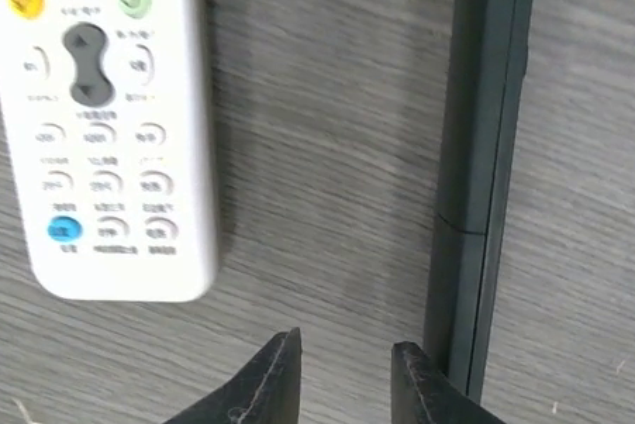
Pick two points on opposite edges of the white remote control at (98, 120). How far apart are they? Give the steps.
Physical size ≈ 5.0 cm
Opposite edges: (4, 127), (209, 113)
Size in pixels = sqrt((209 - 4)^2 + (127 - 113)^2) = 205 px
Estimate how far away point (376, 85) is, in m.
0.157
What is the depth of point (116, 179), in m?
0.147
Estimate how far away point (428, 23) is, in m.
0.151
